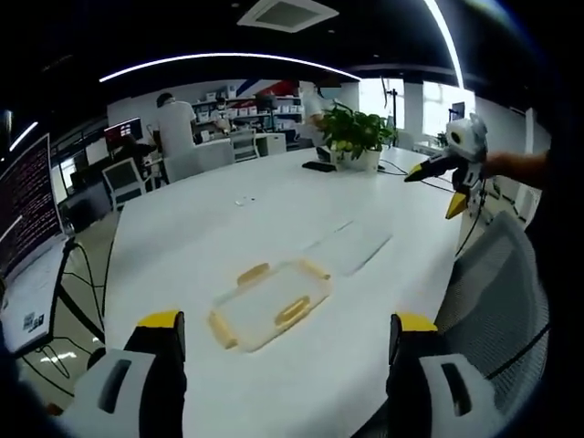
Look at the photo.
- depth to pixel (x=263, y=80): 506.8 centimetres
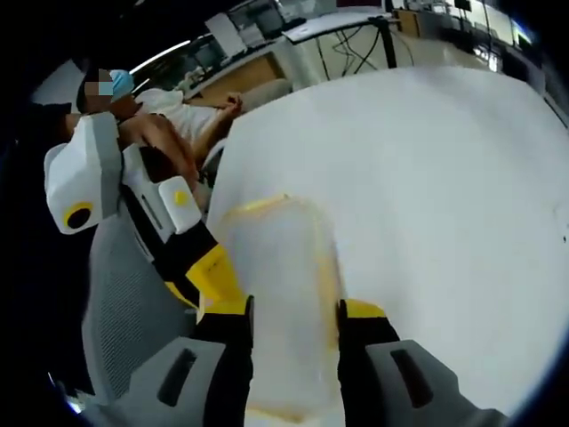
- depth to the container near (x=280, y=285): 19.7 centimetres
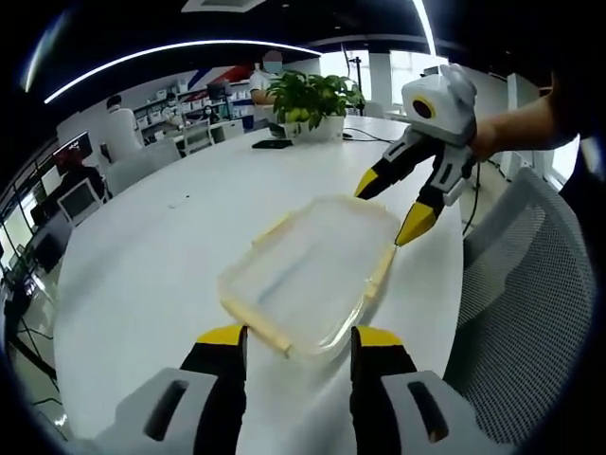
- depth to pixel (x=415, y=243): 26.1 centimetres
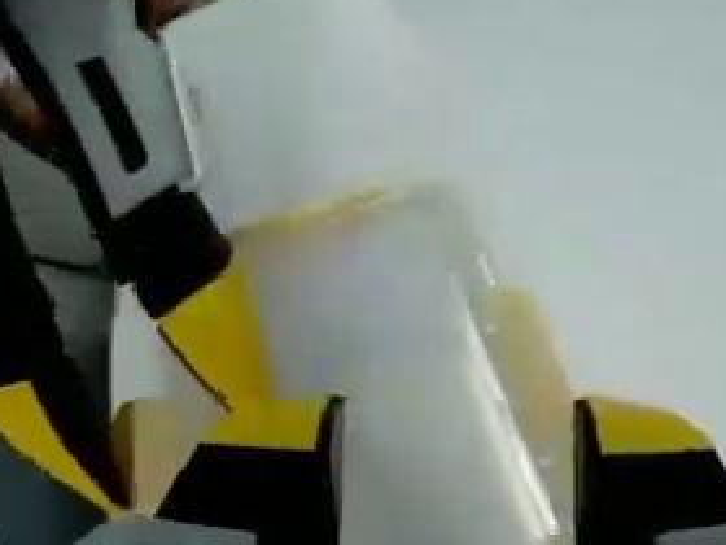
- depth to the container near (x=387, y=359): 23.3 centimetres
